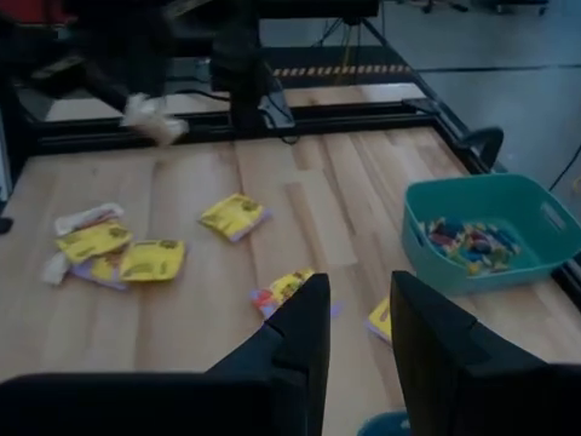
[request] If the arm's fingers were set just wide enough for the dark teal bin located at (501, 200), would they be too wide for the packet located at (235, 213)? Answer in JSON.
[reply] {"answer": "yes"}
[request] Compared with the packet located at (235, 213), is the dark teal bin located at (501, 200) the object that calls for a narrower grip from the robot hand? Answer in JSON.
[reply] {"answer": "no"}
